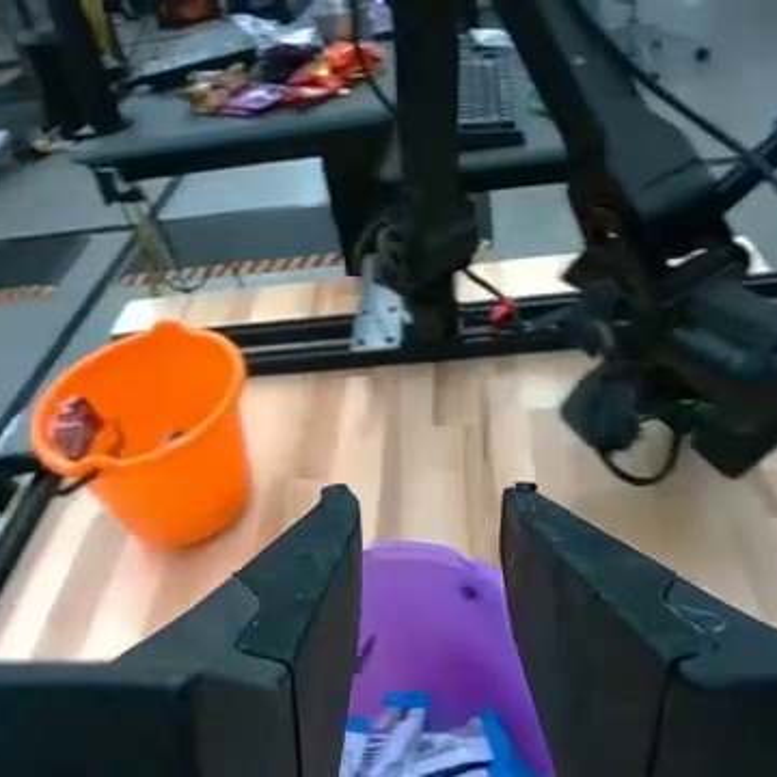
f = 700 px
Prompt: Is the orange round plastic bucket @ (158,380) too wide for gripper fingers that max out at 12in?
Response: No.

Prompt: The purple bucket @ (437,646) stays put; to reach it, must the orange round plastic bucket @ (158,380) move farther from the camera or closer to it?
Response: Closer.

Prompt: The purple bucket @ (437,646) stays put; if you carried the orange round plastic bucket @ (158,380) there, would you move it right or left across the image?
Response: Right.

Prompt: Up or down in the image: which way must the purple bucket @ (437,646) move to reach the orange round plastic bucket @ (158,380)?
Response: Up.

